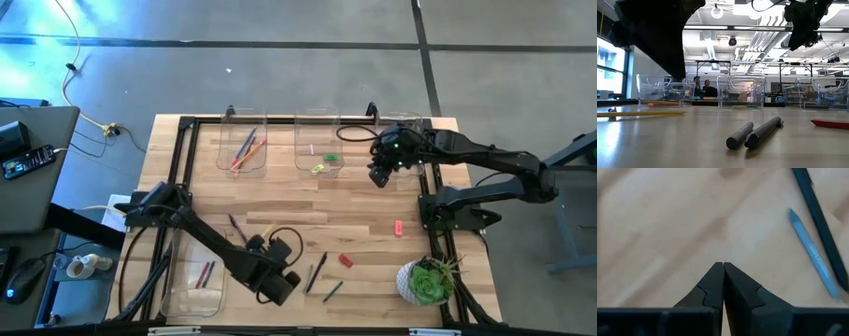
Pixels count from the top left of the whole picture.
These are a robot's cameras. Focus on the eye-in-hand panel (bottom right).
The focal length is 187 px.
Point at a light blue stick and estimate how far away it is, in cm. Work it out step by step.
Location: (814, 256)
Edge pixels: (789, 210), (838, 299)
Size in pixels = √((838 - 789)² + (299 - 210)²) = 102 px
Real size ≈ 9.5 cm
Distance from the camera = focal length × real size / size in pixels = 187 × 9.5 / 102 = 17.4 cm
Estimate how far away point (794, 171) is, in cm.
18.7
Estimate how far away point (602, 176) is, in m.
0.178
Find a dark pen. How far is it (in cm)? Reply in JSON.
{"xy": [818, 221], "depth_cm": 17.8}
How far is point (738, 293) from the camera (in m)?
0.074
